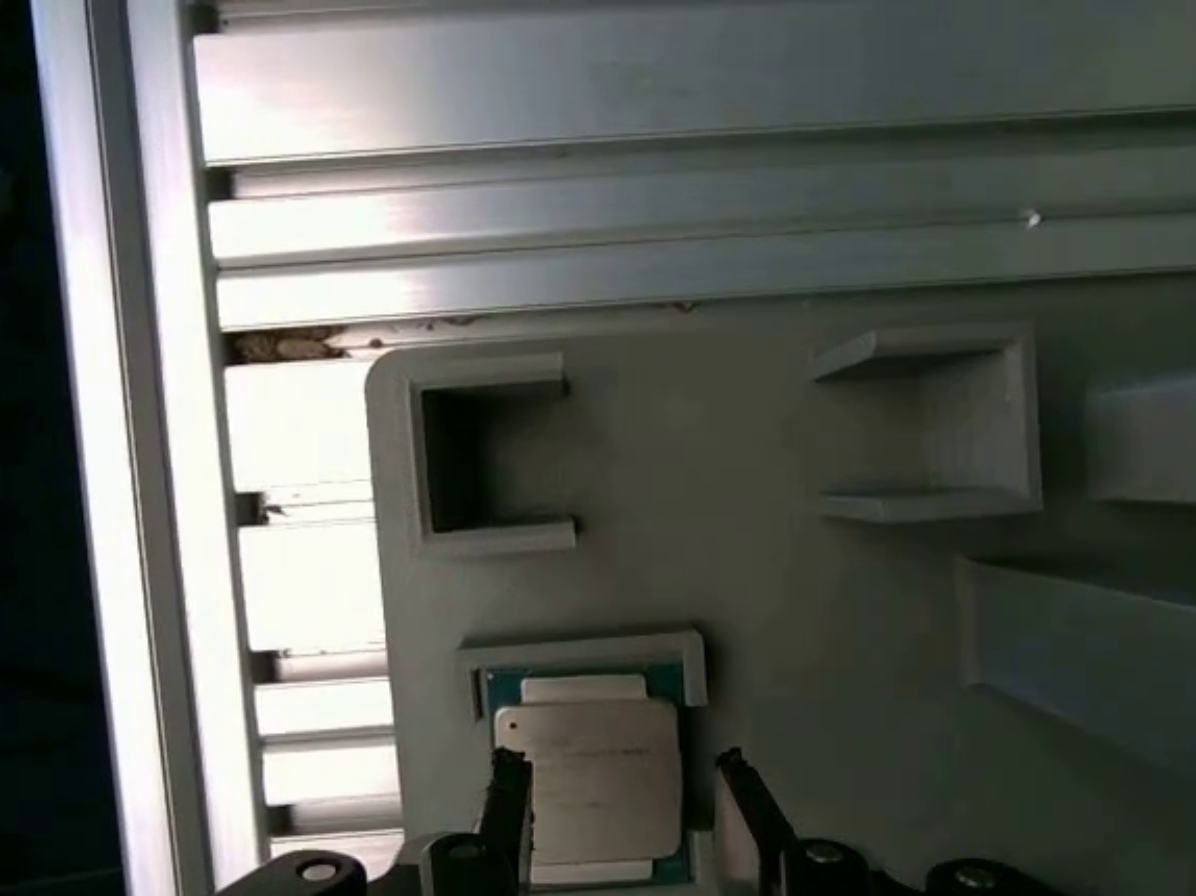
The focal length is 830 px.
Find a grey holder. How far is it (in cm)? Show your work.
Location: (957, 384)
Edges: (921, 327), (931, 518)
Apparent span = sqrt((931 - 921)**2 + (518 - 327)**2) = 191 px
True span ~ 3.8 cm
Depth = focal length * true span / apparent span = 830 * 3.8 / 191 = 16.5 cm
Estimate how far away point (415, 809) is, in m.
0.203
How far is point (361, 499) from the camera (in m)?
0.207
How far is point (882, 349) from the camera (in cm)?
16.1
